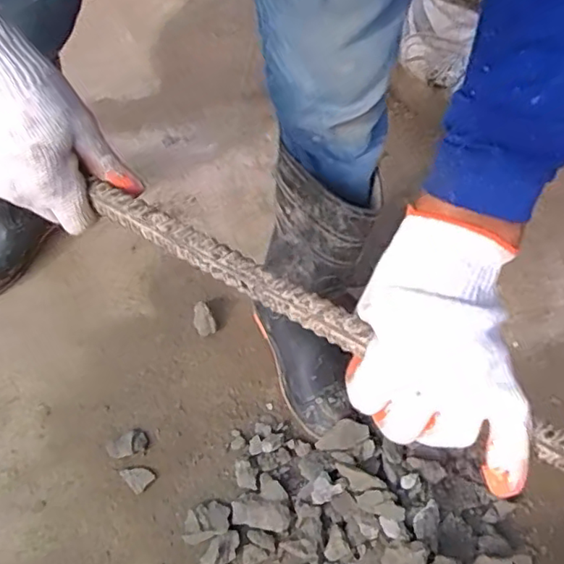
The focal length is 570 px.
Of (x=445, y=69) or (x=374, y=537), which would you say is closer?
(x=374, y=537)

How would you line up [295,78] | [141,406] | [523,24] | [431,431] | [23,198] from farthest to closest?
[141,406] > [295,78] > [23,198] > [431,431] > [523,24]

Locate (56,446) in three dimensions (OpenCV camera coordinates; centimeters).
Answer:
(-34.9, 25.4, 83.3)

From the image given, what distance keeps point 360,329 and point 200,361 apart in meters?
0.594

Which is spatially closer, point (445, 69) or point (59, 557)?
point (59, 557)

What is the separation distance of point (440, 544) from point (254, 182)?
0.718 m

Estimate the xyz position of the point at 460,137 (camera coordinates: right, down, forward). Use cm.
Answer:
(10.2, -8.2, 35.1)

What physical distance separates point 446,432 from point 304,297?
0.124 metres

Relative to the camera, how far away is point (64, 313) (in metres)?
0.941

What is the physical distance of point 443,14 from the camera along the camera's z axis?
3.644 ft

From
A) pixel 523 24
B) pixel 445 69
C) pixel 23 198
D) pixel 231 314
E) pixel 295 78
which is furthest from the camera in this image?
pixel 445 69

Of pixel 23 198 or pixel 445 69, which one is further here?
pixel 445 69

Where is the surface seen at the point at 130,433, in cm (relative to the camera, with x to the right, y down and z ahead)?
(-23.6, 23.6, 85.2)

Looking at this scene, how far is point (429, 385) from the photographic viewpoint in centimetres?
34.7

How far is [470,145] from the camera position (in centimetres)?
34.8

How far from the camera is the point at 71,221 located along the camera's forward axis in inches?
16.52

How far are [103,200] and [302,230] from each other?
1.154 ft

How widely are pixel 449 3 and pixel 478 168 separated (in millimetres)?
879

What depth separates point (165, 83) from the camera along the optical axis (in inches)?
48.88

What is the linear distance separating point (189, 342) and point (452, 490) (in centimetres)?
47.5

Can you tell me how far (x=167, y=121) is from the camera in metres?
1.179

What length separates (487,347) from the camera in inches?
13.73

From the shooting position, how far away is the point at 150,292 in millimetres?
981
